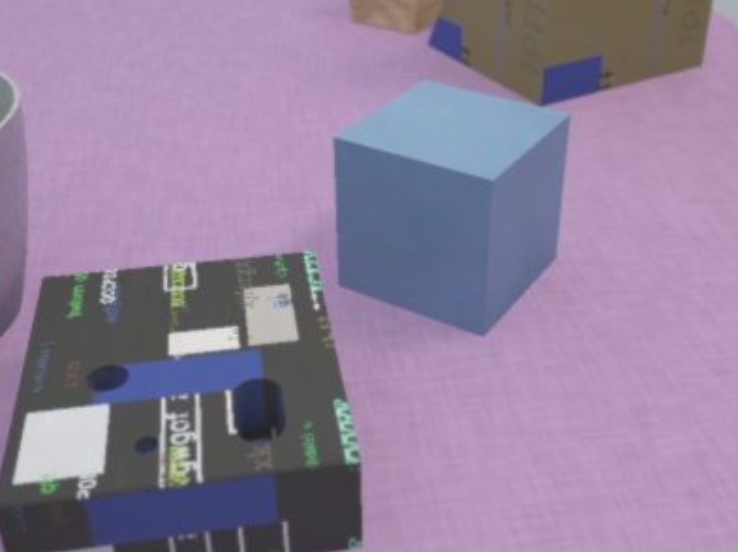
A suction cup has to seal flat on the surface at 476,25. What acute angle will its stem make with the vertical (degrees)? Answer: 90°
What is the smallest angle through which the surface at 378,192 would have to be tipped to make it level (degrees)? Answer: 90°
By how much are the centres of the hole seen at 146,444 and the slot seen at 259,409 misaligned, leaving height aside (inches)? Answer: 0.8 inches
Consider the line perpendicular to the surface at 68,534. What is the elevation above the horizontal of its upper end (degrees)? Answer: 0°
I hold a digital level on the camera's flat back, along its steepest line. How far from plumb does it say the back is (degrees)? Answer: 33°
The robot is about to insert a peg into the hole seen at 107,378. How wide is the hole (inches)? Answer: 0.3 inches
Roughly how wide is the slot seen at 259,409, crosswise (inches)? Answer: 0.4 inches
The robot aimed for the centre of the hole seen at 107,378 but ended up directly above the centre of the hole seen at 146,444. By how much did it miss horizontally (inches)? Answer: 0.9 inches
